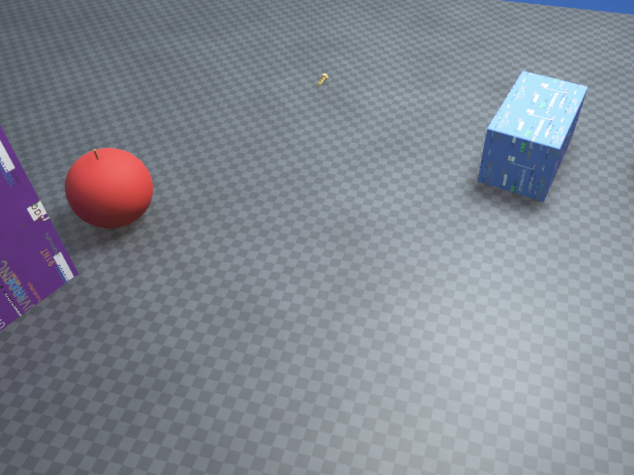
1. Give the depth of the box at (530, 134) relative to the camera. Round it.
I'd estimate 56 cm.
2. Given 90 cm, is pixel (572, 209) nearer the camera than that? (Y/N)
Y.
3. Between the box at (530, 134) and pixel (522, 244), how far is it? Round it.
I get 11 cm.
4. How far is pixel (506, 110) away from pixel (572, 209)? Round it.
Estimated: 12 cm.
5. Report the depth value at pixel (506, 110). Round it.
59 cm.
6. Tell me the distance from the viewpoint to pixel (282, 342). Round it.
Its depth is about 49 cm.
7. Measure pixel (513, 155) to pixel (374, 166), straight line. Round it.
Estimated: 15 cm.
